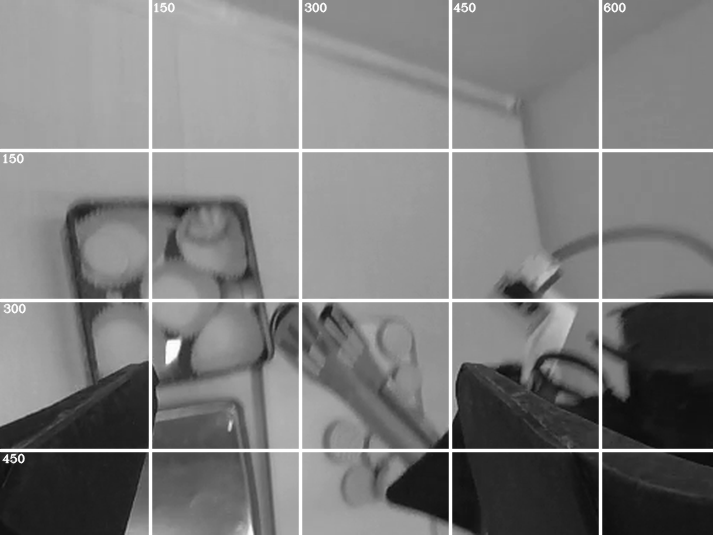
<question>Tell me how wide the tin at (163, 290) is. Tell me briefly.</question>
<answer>The tin at (163, 290) is roughly 17.9 centimeters across.</answer>
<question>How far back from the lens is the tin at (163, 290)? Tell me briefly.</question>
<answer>The distance from the camera to the tin at (163, 290) is 52.8 centimeters.</answer>
